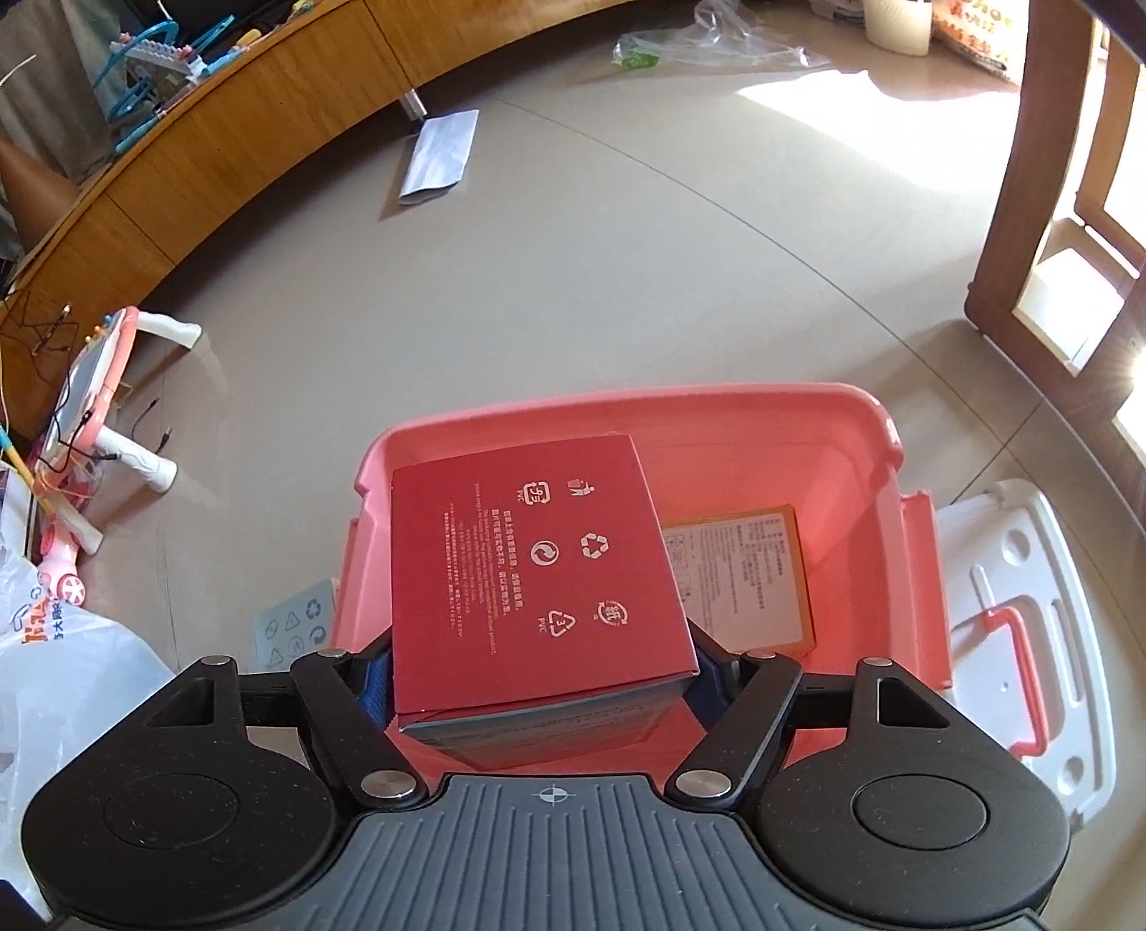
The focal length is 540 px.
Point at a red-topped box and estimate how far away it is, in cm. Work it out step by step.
Position in the image: (543, 638)
Edge pixels: (393, 627), (672, 577)
Span in the image = sqrt((672 - 393)**2 + (627 - 577)**2) = 283 px
Real span ~ 5.7 cm
Distance = focal length * real span / span in the image = 540 * 5.7 / 283 = 10.9 cm
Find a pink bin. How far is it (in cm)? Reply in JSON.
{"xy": [821, 450], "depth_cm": 25.0}
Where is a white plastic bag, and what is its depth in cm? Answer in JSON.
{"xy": [634, 49], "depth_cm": 69.7}
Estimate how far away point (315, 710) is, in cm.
7.2
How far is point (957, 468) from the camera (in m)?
0.328
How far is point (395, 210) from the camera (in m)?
0.706
